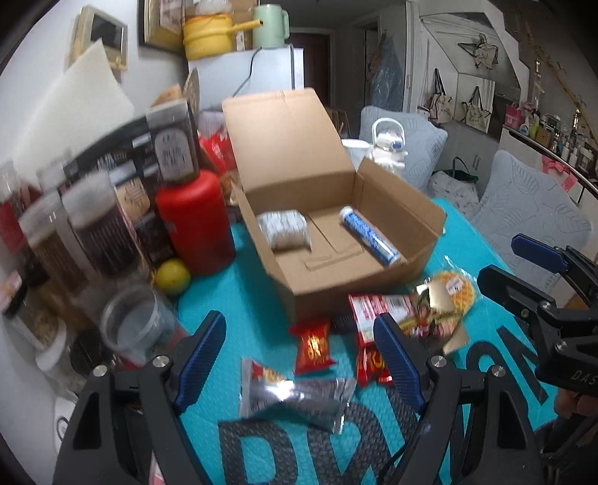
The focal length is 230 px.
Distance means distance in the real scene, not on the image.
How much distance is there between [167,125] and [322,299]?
282mm

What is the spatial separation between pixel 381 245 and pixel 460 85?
240.9cm

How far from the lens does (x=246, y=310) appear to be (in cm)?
31.1

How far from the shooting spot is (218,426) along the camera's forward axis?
185mm

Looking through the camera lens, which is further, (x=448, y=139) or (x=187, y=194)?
(x=448, y=139)

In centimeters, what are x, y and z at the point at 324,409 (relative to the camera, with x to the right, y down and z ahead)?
(2.5, 16.6, 18.6)

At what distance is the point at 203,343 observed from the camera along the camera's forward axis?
0.274ft

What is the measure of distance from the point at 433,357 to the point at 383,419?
0.198 metres

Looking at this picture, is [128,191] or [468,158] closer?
[128,191]

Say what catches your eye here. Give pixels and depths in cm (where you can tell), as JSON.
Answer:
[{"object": "blue tube", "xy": [368, 237], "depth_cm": 38.5}, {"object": "small red packet", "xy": [312, 343], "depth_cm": 24.3}, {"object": "lemon", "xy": [172, 276], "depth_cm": 31.0}, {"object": "silver packet", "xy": [298, 396], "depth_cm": 18.5}, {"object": "red bottle", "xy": [197, 223], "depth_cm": 29.6}, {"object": "open cardboard box", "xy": [408, 257]}]

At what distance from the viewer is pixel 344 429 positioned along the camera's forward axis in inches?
7.26

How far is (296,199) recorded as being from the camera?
0.443 metres

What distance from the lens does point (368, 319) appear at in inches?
9.36

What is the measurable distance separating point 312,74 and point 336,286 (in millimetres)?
3954

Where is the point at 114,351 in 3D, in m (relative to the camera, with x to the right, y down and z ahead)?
(-0.187, 0.108, 0.158)

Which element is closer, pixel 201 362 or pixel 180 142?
pixel 201 362

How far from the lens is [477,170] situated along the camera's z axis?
1.618 m

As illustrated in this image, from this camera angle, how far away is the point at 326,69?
299.7 centimetres
